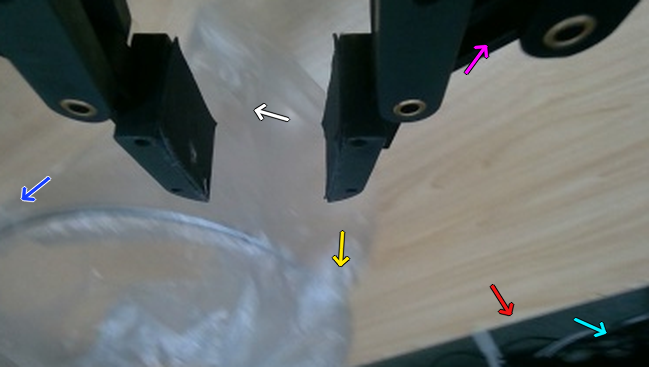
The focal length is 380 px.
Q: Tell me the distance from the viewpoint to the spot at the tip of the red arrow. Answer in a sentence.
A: The depth of the spot at the tip of the red arrow is 43.1 centimeters.
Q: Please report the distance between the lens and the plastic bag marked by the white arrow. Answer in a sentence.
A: The estimated depth of the plastic bag marked by the white arrow from the camera is 26.8 centimeters.
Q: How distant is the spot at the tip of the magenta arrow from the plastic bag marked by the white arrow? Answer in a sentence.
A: The actual distance between the plastic bag marked by the white arrow and the spot at the tip of the magenta arrow is close to 21.9 centimeters.
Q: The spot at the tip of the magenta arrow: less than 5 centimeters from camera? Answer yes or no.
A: no
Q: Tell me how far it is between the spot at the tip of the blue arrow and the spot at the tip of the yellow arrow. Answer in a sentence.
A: distance from the spot at the tip of the blue arrow to the spot at the tip of the yellow arrow is roughly 28.9 centimeters
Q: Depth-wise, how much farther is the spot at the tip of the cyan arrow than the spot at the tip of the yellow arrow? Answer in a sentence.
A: Along the optical axis, the spot at the tip of the cyan arrow is offset behind the spot at the tip of the yellow arrow by 129.6 centimeters.
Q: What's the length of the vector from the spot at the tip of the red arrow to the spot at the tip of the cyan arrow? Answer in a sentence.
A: In the real scene, the spot at the tip of the red arrow and the spot at the tip of the cyan arrow are separated by 165.6 centimeters, point to point.
